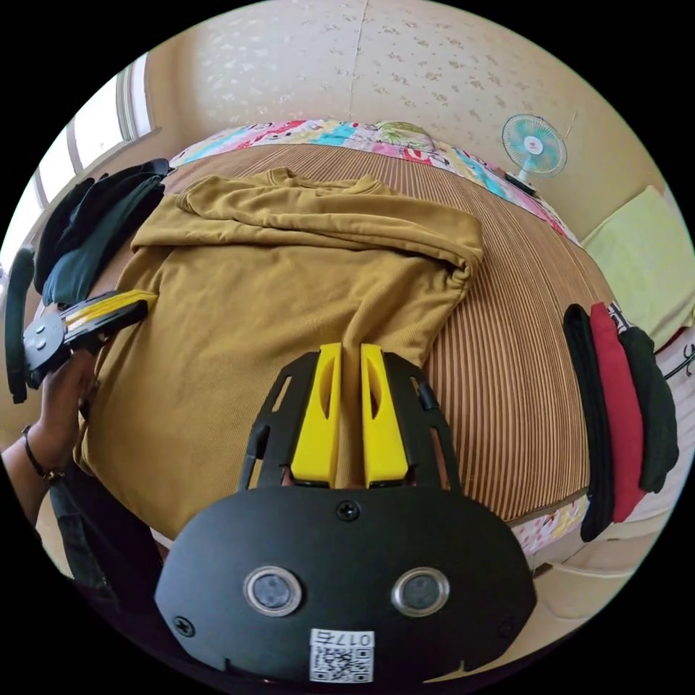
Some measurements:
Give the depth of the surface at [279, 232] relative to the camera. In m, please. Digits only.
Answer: 0.251
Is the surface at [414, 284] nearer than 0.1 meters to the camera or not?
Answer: Nope
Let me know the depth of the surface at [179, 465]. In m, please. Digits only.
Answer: 0.136
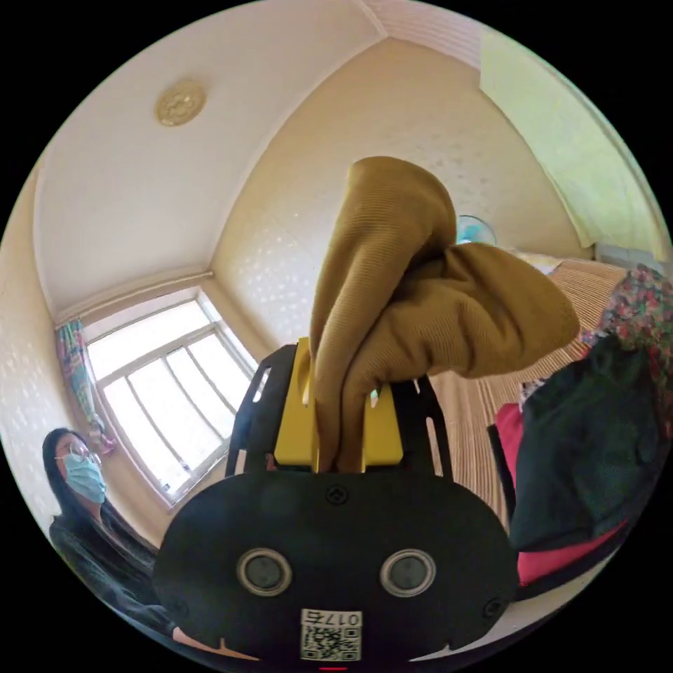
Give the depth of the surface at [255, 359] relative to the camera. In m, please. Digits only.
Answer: 2.576
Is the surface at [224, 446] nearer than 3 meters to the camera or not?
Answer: Yep
